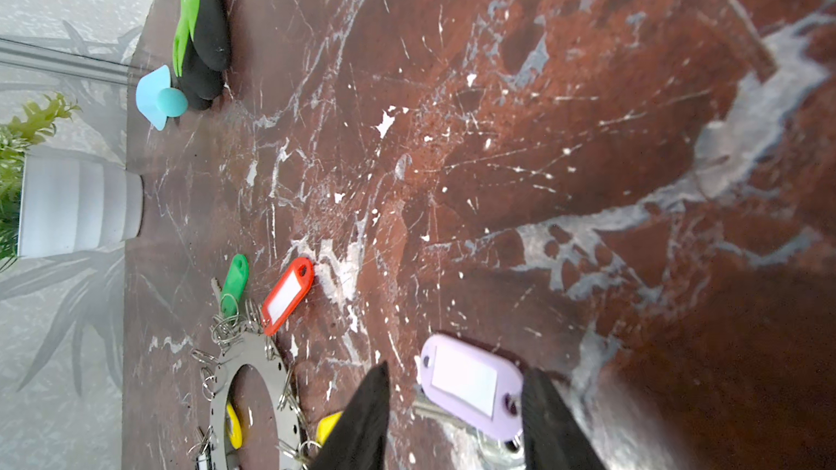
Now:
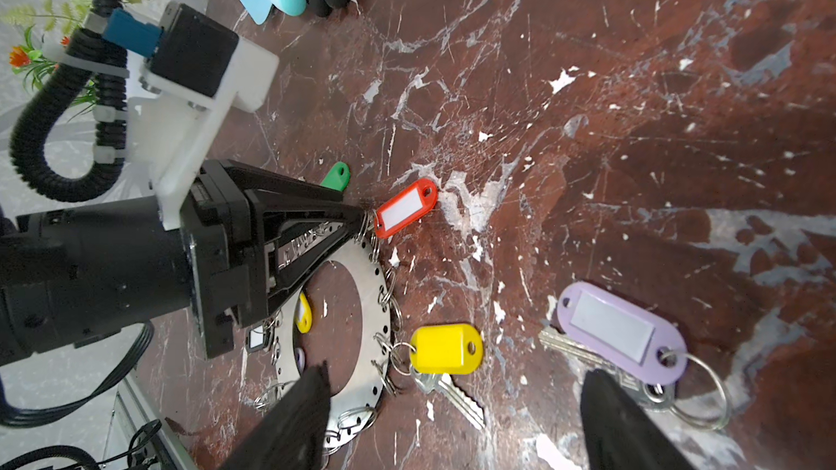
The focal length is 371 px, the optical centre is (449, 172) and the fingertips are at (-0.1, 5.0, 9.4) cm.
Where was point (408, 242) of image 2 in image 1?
[301, 326]
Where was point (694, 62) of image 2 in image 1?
[477, 75]
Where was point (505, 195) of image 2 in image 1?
[364, 255]
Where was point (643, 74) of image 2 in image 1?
[443, 99]
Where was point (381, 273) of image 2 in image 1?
[284, 367]
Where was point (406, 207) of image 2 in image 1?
[288, 293]
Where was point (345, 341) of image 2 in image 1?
[271, 449]
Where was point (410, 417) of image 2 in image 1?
out of view
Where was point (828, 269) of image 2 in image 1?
[623, 268]
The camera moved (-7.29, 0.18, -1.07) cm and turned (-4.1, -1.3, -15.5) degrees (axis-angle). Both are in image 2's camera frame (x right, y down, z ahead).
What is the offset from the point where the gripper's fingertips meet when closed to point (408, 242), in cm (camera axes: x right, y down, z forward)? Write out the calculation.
In image 1: (301, 326)
Lens distortion: small
With the camera's turn undone = (301, 326) rotated by (4.1, 1.3, 15.5) degrees = (283, 253)
Shift in x = 283 - 408 = -125 px
Pixels from centre = 283 - 449 = -166 px
Depth = (focal length * move right - pixels from centre * move ahead) / shift = (371 * (-7.29) - (-166) * (-1.07)) / (-125) = (-2704.59 - 177.62) / (-125) = -2882.21 / (-125) = 23.1 cm
Right of the camera: about -2.6 cm
Down from the camera: about 4.0 cm
From the fingertips = (right, down, depth) - fingertips = (-2.6, 4.0, 23.1) - (-0.1, 5.0, 9.4) = (-2.5, -1.0, 13.7) cm
If I closed now, would that point be between the fingertips? no
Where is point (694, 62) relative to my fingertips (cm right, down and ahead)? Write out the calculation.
In image 1: (477, 75)
Lens distortion: small
With the camera's turn undone = (477, 75) rotated by (4.1, 1.3, 15.5) degrees = (515, 59)
Shift in x = 515 - 694 = -179 px
Pixels from centre = 515 - 449 = 66 px
Depth = (focal length * move right - pixels from centre * move ahead) / shift = (371 * (-7.29) - 66 * (-1.07)) / (-179) = (-2704.59 - (-70.62)) / (-179) = -2633.97 / (-179) = 14.7 cm
Right of the camera: about 9.7 cm
Down from the camera: about -4.1 cm
From the fingertips = (right, down, depth) - fingertips = (9.7, -4.1, 14.7) - (-0.1, 5.0, 9.4) = (9.8, -9.1, 5.3) cm
If I closed now, would that point be between the fingertips? no
